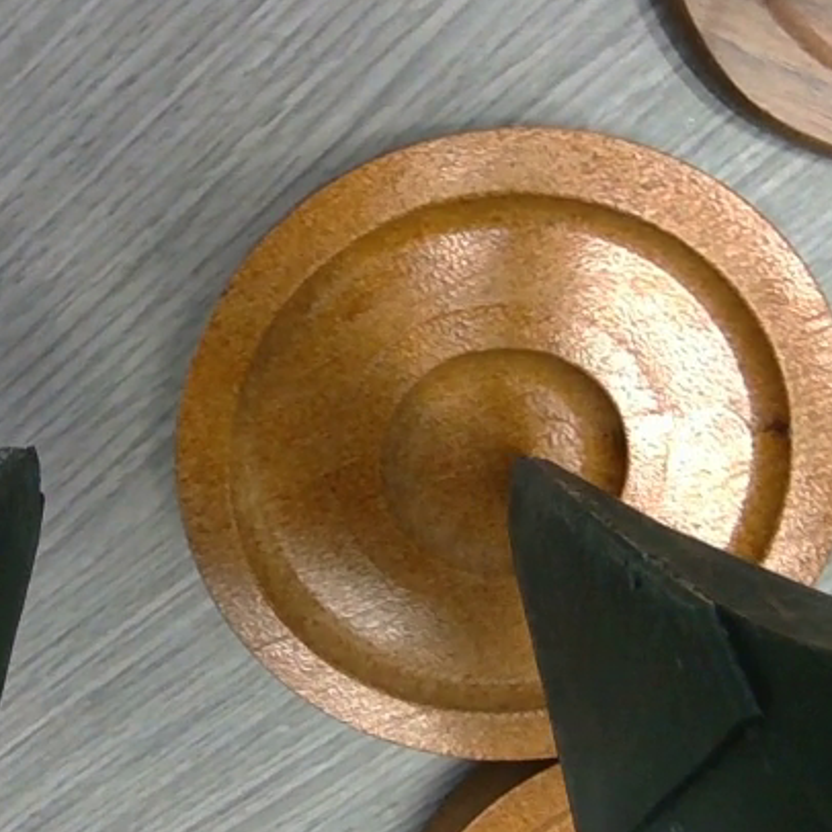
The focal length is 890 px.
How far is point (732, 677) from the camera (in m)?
0.07
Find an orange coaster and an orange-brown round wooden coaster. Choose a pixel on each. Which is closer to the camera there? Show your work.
Orange coaster: pixel (537, 808), depth: about 16.3 cm
Orange-brown round wooden coaster: pixel (525, 296), depth: about 14.3 cm
Depths: 14.3 < 16.3
Answer: orange-brown round wooden coaster
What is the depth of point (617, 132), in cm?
14.0
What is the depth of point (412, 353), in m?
0.15
